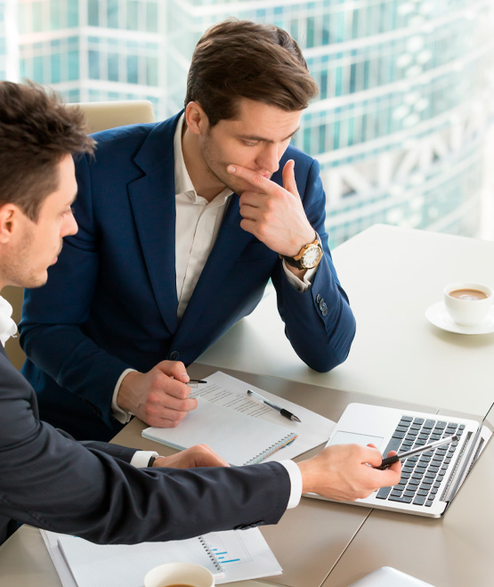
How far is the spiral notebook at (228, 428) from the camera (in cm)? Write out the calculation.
Edge pixels: (141, 434), (296, 437)
Physical span parallel to the image plane ≈ 26.7 cm
Span in the image = √((296 - 141)² + (437 - 434)²) = 155 px
Focal length ≈ 1430 px
Depth = focal length · physical span / span in the image = 1430 · 26.7 / 155 = 246.3 cm
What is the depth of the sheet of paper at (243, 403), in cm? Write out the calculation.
Edge pixels: (196, 387), (321, 445)
Physical span parallel to the image plane ≈ 24.5 cm
Span in the image = √((321 - 196)² + (445 - 387)²) = 138 px
Depth = focal length · physical span / span in the image = 1430 · 24.5 / 138 = 253.9 cm
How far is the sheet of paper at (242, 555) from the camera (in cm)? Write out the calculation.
Edge pixels: (214, 574), (280, 565)
Physical span parallel to the image plane ≈ 10.3 cm
Span in the image = √((280 - 214)² + (574 - 565)²) = 67 px
Depth = focal length · physical span / span in the image = 1430 · 10.3 / 67 = 219.8 cm
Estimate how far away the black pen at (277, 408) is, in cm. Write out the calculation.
Edge pixels: (247, 390), (300, 422)
Physical span parallel to the image plane ≈ 11.1 cm
Span in the image = √((300 - 247)² + (422 - 390)²) = 62 px
Depth = focal length · physical span / span in the image = 1430 · 11.1 / 62 = 256.0 cm
